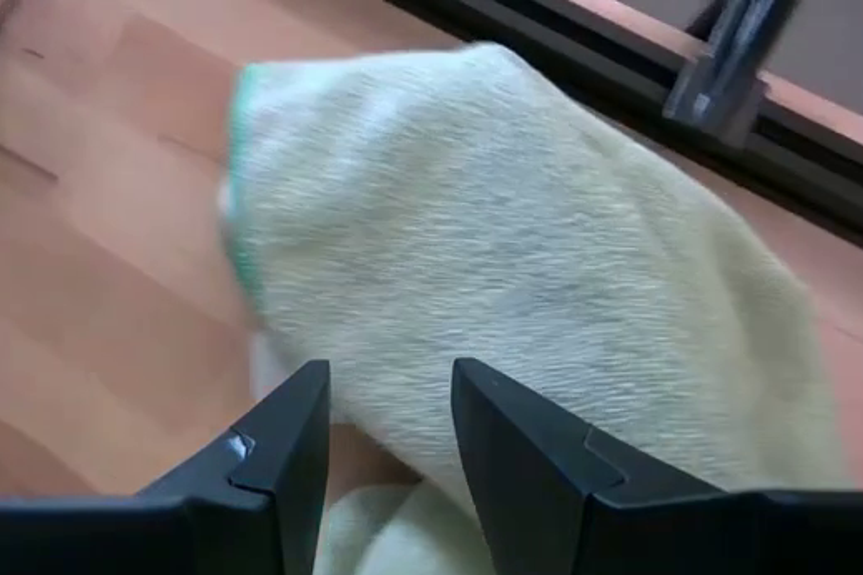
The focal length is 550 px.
To hold on to the green strip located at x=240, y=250 for as long as possible while panning, which way should the camera go, right or left?
Answer: Left.
From the camera's perspective, should a hand pushing the green strip sideways away from the gripper start on its right or left side?
Answer: Right.
